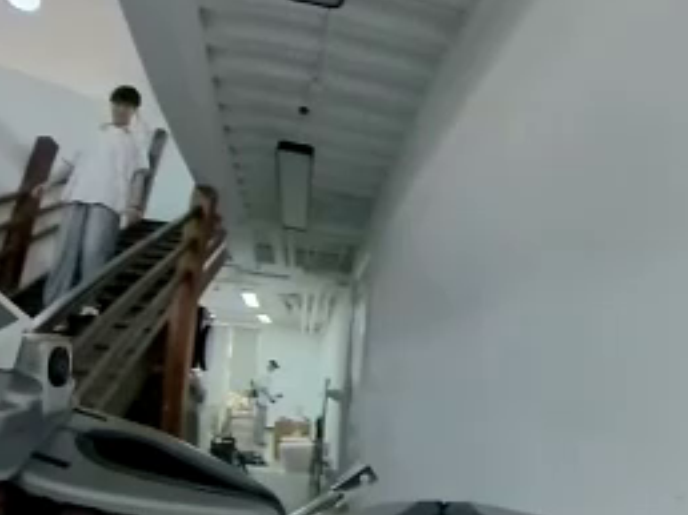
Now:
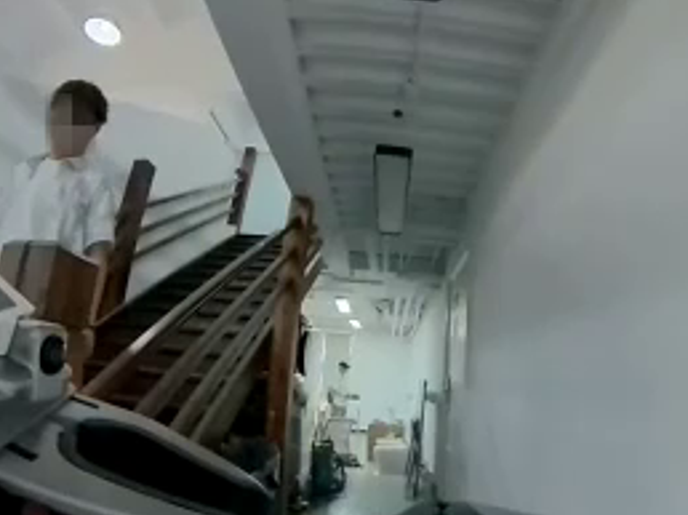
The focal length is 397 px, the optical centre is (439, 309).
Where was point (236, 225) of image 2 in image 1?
[139, 210]
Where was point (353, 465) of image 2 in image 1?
[257, 463]
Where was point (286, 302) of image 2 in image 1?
[184, 294]
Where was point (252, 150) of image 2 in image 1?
[162, 132]
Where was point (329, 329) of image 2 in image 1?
[236, 323]
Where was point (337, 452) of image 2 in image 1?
[239, 449]
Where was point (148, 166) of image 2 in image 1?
[50, 144]
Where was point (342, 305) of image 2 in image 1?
[249, 299]
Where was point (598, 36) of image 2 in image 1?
[487, 53]
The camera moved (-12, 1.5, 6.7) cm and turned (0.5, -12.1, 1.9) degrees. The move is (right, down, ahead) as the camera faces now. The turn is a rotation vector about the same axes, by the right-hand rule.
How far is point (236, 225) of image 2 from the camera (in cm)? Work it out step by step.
In image 1: (139, 210)
Lens distortion: too large to triangulate
Depth by eye ≈ 452.0 cm
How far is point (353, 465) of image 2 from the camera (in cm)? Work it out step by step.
In image 1: (257, 463)
Lens distortion: too large to triangulate
Depth by eye ≈ 382.9 cm
